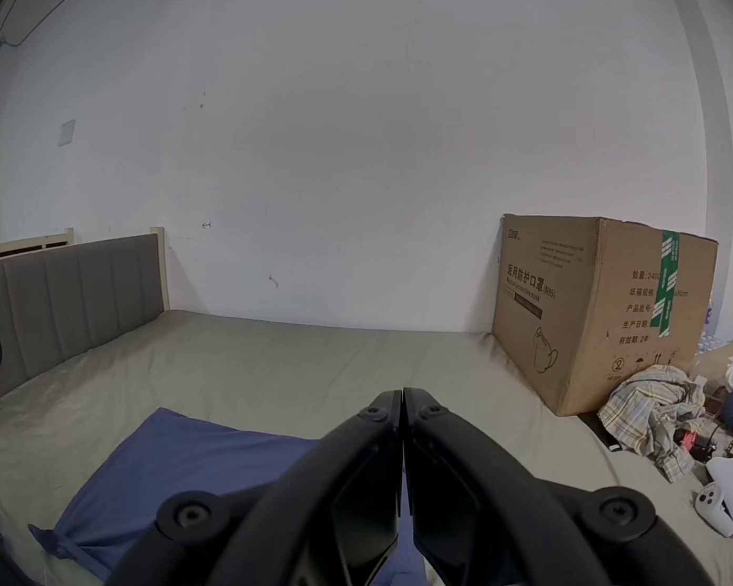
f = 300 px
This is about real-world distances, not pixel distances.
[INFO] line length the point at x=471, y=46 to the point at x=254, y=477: 1.561m.
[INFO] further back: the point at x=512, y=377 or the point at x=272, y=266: The point at x=272, y=266.
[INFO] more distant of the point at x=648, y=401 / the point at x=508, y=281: The point at x=508, y=281.
